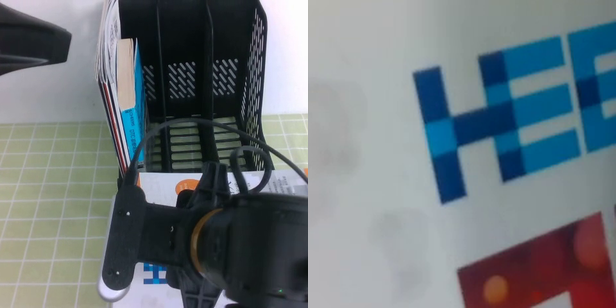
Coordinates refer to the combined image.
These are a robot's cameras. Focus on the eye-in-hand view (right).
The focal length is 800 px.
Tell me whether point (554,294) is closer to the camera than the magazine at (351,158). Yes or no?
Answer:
no
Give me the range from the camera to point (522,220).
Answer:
approximately 18.8 centimetres
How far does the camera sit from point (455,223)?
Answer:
approximately 18.0 centimetres
